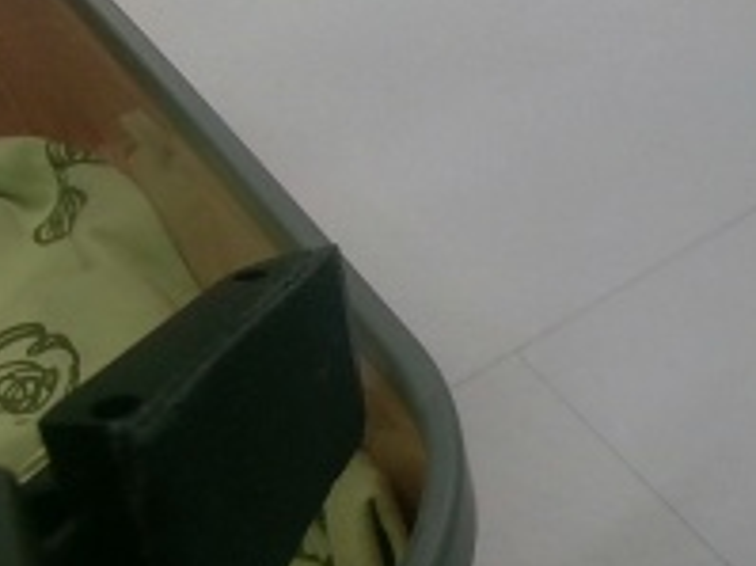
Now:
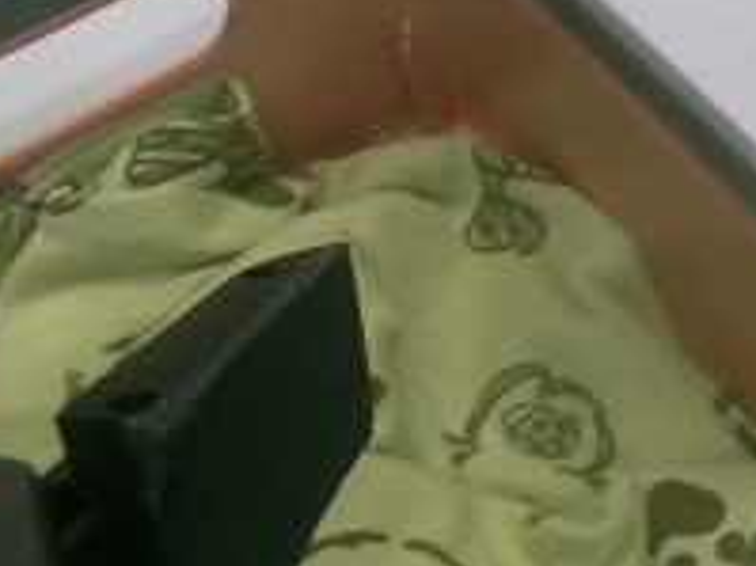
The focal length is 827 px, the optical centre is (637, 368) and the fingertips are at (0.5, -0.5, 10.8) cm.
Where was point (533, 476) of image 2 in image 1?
out of view
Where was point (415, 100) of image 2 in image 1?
[10, 106]
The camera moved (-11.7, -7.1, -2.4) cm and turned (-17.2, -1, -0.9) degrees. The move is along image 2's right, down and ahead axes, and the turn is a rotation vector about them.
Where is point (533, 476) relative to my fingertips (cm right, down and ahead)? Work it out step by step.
Same point in image 1: out of view, so can't triangulate
Depth ≈ 20.6 cm
Right of the camera = (x - centre x) · depth / focal length = (533 - 637) · 20.6 / 827 = -2.6 cm
Down from the camera = (y - centre y) · depth / focal length = (476 - 368) · 20.6 / 827 = 2.7 cm
From the fingertips = (right, down, depth) - fingertips = (-2.6, 2.7, 20.6) - (0.5, -0.5, 10.8) = (-3.1, 3.2, 9.8) cm
Between the fingers? no
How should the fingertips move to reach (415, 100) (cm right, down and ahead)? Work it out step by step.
Same point in image 1: (10, 106)
Lens distortion: small
With the camera's turn undone = (10, 106) rotated by (17.2, 1, 0.9) degrees = (-59, -212)
Parallax in x = -59 - 415 = -474 px
Pixels from centre = -59 - 637 = -696 px
Depth = (focal length · move right - pixels from centre · move ahead) / parallax = (827 · (-11.7) - (-696) · (-2.4)) / (-474) = (-9675.9 - 1670.4) / (-474) = -11346.3 / (-474) = 23.9 cm
Right of the camera = (x - centre x) · depth / focal length = (415 - 637) · 23.9 / 827 = -6.4 cm
Down from the camera = (y - centre y) · depth / focal length = (100 - 368) · 23.9 / 827 = -7.7 cm
From the fingertips = (right, down, depth) - fingertips = (-6.4, -7.7, 23.9) - (0.5, -0.5, 10.8) = (-6.9, -7.2, 13.1) cm
Between the fingers? no
